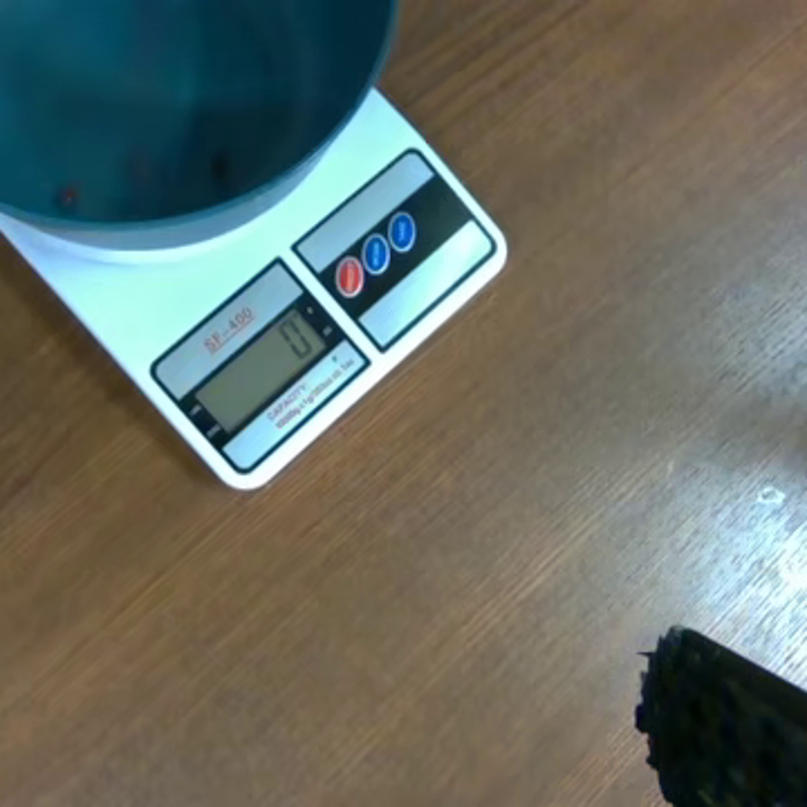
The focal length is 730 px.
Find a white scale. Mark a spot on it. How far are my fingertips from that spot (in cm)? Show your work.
Where the fingertips would meet: at (313, 662), depth ≈ 9.5 cm
White scale: at (256, 328), depth ≈ 28.5 cm
Ahead = object depth - fingertip depth = 28.5 - 9.5 = 19.0 cm
Right of the fingertips ≈ -2.4 cm
Down from the fingertips ≈ -6.4 cm
Straight-line distance = √(ahead² + right² + down²) = √(19.0² + (-2.4)² + (-6.4)²) = 20.2 cm
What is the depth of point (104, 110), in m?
0.274
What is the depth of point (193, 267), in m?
0.283
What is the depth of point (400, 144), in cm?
29.9
